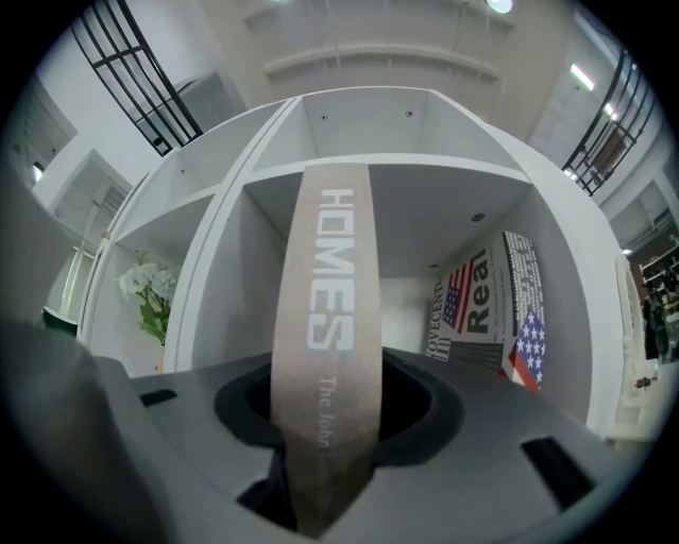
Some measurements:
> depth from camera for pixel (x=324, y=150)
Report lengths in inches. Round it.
13
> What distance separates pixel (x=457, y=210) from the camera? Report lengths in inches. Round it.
5
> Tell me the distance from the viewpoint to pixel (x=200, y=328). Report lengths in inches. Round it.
3
